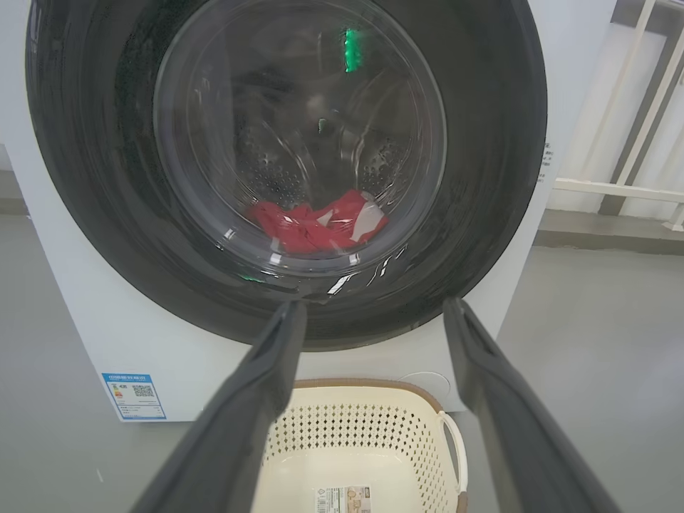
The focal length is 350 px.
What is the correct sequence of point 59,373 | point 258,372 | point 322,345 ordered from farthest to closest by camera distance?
point 59,373 → point 322,345 → point 258,372

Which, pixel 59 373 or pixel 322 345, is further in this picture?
pixel 59 373

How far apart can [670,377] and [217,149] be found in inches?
43.42

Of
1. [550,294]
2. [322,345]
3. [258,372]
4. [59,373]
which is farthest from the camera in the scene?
[550,294]

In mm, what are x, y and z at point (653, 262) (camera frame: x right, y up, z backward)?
(1297, -21, -1270)

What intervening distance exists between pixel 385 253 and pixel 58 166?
0.354m

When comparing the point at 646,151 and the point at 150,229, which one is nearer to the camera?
the point at 150,229

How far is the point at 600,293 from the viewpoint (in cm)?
106.7

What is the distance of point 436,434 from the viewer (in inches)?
19.00

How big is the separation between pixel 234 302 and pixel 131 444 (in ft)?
1.214

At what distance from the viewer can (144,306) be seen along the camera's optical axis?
483mm

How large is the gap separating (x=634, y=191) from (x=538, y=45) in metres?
1.518

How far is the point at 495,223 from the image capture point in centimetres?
38.4

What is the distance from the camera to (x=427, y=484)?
1.606ft

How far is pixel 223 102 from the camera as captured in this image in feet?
1.367

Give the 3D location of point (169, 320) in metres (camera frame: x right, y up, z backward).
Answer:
(-0.232, -0.088, -0.494)

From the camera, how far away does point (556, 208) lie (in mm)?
1586

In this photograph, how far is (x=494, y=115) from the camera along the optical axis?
33.6 cm

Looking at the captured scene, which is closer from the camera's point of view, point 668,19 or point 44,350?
point 44,350

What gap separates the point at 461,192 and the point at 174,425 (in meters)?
0.619

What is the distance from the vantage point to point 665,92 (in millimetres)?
1177

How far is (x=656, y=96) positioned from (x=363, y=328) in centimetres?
158.2

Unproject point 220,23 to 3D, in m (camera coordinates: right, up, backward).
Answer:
(-0.114, 0.220, -0.348)
